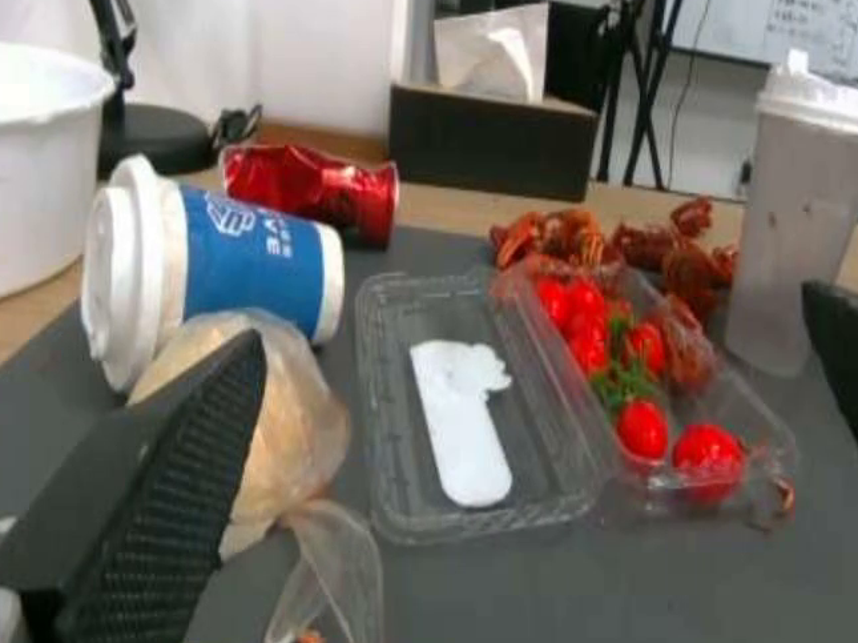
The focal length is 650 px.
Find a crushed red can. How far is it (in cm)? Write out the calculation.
Pixel: (297, 180)
Endpoints: (224, 176), (396, 206)
Apparent span = sqrt((396 - 224)**2 + (206 - 176)**2) = 175 px
Real span ~ 13.0 cm
Distance from the camera = focal length * real span / apparent span = 650 * 13.0 / 175 = 48.3 cm
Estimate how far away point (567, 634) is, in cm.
25.0
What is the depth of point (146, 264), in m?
0.301
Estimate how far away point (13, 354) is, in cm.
35.4
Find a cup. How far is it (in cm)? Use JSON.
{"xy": [824, 136], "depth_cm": 39.9}
